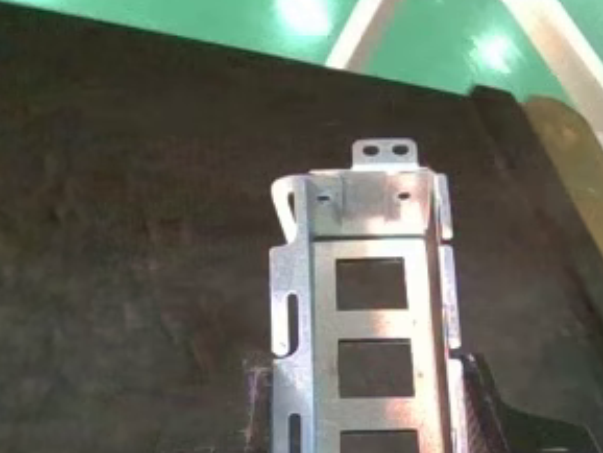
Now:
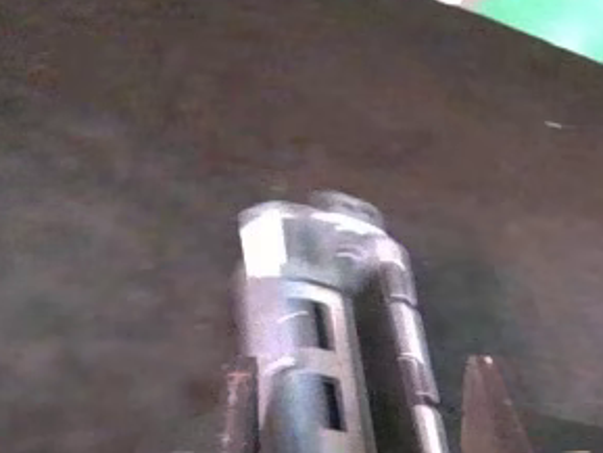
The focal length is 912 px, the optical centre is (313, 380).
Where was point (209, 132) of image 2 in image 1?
[84, 229]
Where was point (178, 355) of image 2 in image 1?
[66, 430]
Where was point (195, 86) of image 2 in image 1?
[69, 190]
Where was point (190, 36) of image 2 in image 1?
[62, 145]
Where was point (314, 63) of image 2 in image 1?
[177, 149]
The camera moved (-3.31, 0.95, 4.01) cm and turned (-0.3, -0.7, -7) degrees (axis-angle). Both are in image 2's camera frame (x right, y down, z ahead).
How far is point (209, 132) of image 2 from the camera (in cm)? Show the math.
Match in image 1: (84, 229)
Lens distortion: small
Corrected for the turn = (84, 229) rotated by (0.3, 0.7, 7) degrees = (116, 198)
Parallax in x = 116 − 209 = -93 px
Pixels from centre = 116 − 313 = -197 px
Depth = (focal length × move right − pixels from centre × move ahead) ÷ parallax = (912 × (-3.31) − (-197) × 4.01) ÷ (-93) = (-3018.72 − (-789.97)) ÷ (-93) = -2228.75 ÷ (-93) = 24.0 cm
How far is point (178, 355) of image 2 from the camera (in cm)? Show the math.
Match in image 1: (66, 430)
Lens distortion: small
Corrected for the turn = (66, 430) rotated by (0.3, 0.7, 7) degrees = (74, 395)
Parallax in x = 74 − 178 = -104 px
Pixels from centre = 74 − 313 = -239 px
Depth = (focal length × move right − pixels from centre × move ahead) ÷ parallax = (912 × (-3.31) − (-239) × 4.01) ÷ (-104) = (-3018.72 − (-958.39)) ÷ (-104) = -2060.33 ÷ (-104) = 19.8 cm
